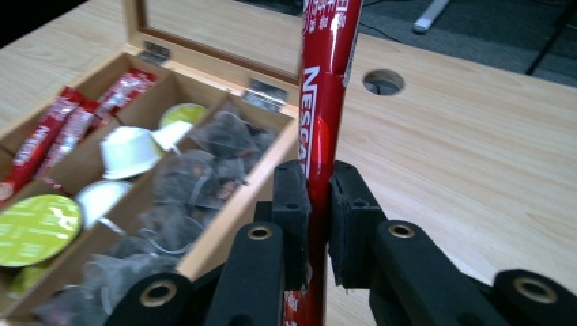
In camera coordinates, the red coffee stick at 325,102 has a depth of 84 millimetres.
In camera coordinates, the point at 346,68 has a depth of 83 millimetres.
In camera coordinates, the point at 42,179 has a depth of 221 millimetres.
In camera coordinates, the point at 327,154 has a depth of 89 millimetres.
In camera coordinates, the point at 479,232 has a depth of 246 millimetres.
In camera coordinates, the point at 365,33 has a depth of 1524 millimetres.
